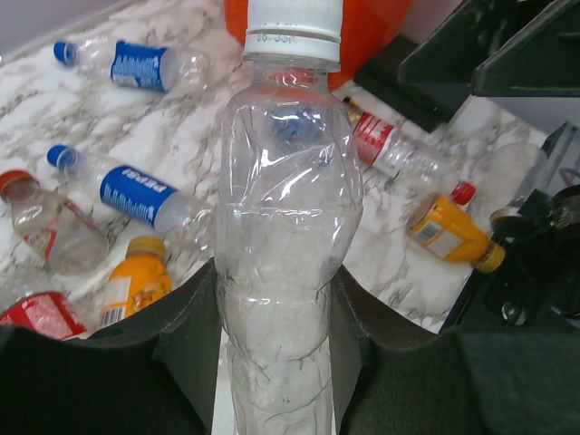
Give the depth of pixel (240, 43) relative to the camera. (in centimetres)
around 60.7 centimetres
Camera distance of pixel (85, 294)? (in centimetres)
around 38.7 centimetres
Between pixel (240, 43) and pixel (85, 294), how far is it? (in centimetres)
around 46.6 centimetres
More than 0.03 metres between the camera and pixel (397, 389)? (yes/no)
yes
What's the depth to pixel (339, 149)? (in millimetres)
around 108 millimetres
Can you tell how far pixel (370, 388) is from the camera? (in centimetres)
around 6.5 centimetres
